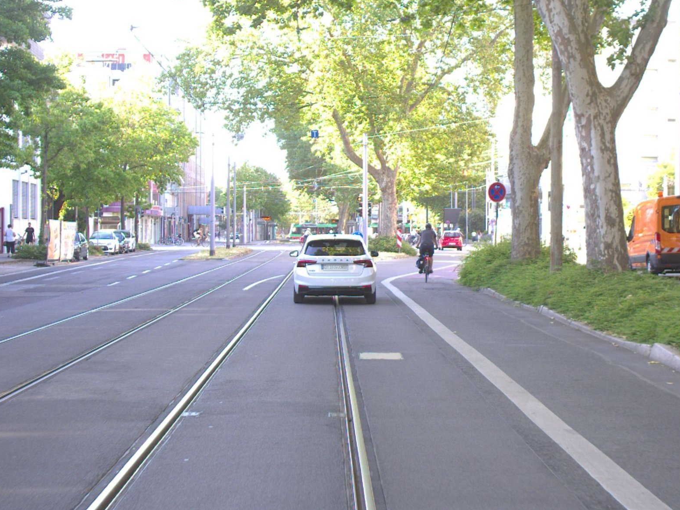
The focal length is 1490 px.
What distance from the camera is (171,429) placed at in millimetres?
11211

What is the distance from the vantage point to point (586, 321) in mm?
23898

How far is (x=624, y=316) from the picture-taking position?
70.7 ft

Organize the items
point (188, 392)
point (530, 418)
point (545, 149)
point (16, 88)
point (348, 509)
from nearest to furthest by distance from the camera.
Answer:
point (348, 509)
point (530, 418)
point (188, 392)
point (545, 149)
point (16, 88)

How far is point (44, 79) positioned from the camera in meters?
52.0

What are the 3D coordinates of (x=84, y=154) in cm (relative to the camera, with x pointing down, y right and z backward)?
(-505, -1289, -7544)

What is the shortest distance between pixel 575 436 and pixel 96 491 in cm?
413

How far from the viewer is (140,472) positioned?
9292 mm

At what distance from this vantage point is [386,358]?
690 inches

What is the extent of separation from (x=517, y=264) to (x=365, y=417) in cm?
2519

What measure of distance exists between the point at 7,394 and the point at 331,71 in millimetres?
66591

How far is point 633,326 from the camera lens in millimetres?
21070

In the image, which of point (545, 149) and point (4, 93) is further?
point (4, 93)

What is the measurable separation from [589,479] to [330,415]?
3.35 meters

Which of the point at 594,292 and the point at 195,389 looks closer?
the point at 195,389

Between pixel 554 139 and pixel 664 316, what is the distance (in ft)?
63.4

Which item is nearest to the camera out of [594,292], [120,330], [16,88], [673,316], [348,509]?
[348,509]

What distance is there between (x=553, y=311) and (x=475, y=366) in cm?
1097

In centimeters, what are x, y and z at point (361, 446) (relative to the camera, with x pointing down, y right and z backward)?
(135, 15, -1058)

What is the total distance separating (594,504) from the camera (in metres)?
8.42

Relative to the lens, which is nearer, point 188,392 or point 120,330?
point 188,392

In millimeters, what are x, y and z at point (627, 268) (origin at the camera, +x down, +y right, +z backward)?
(240, 5172, -26919)

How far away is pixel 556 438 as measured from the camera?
10.9 meters
